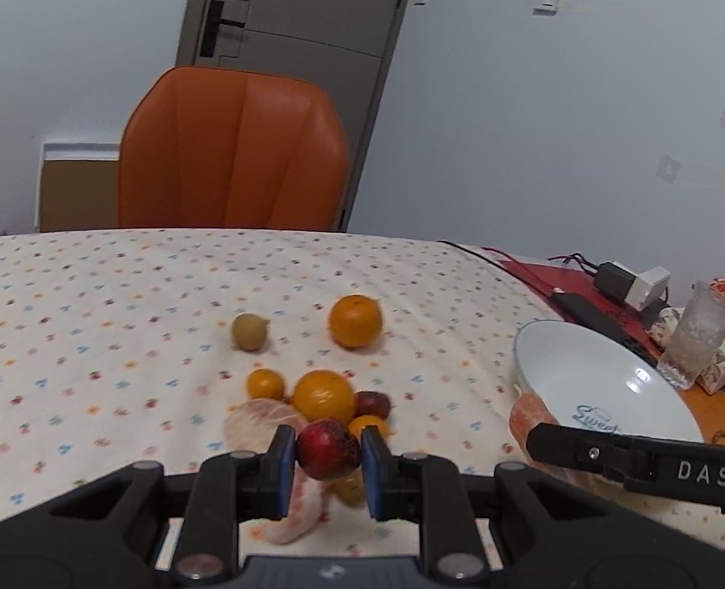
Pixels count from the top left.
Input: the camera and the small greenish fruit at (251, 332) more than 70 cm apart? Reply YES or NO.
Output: NO
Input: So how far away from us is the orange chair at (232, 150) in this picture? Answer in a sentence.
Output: Looking through the camera, the orange chair at (232, 150) is about 92.6 cm away.
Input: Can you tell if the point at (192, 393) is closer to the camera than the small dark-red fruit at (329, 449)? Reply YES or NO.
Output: NO
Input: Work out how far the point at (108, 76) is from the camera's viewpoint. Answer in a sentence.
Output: The depth of the point at (108, 76) is 137.3 cm.
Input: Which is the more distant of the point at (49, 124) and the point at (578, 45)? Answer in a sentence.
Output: Between the point at (578, 45) and the point at (49, 124), the one that lies farther from the camera is the point at (49, 124).
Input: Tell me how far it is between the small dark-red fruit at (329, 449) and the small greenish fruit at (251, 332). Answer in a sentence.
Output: The small dark-red fruit at (329, 449) and the small greenish fruit at (251, 332) sit about 19.3 cm from each other.
